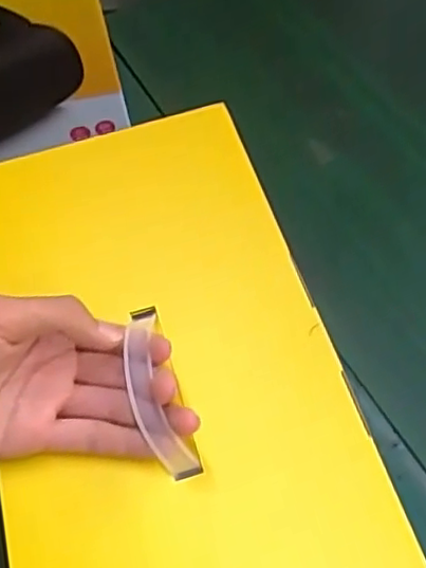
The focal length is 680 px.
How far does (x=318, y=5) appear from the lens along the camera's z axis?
3.579ft

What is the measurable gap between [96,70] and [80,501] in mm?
517

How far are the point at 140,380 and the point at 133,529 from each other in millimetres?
78

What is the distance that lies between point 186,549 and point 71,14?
0.541 m

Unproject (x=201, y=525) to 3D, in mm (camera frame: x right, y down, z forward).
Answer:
(-6, 126, 349)

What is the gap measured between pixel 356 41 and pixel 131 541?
3.145 feet

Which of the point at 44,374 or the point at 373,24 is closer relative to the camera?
the point at 44,374

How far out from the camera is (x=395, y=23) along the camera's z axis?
3.568ft

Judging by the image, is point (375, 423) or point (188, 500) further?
point (375, 423)

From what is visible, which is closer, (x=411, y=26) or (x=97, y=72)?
(x=97, y=72)

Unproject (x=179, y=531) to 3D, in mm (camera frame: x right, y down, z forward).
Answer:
(-18, 129, 350)

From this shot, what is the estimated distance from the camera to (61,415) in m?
0.363

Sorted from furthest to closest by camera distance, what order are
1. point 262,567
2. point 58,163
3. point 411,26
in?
1. point 411,26
2. point 58,163
3. point 262,567

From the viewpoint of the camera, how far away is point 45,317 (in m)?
0.342

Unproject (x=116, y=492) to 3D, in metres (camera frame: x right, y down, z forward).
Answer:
(-0.051, 0.110, 0.358)

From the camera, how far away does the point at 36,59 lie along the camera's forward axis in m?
0.720

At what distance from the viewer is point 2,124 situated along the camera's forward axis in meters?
0.775

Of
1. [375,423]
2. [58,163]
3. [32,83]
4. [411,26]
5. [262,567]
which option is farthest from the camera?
[411,26]

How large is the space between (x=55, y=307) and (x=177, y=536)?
134 millimetres

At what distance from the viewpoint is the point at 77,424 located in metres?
0.362

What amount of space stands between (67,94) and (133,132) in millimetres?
303

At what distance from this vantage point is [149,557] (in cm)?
34.9

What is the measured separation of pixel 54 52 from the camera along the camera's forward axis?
0.720 m
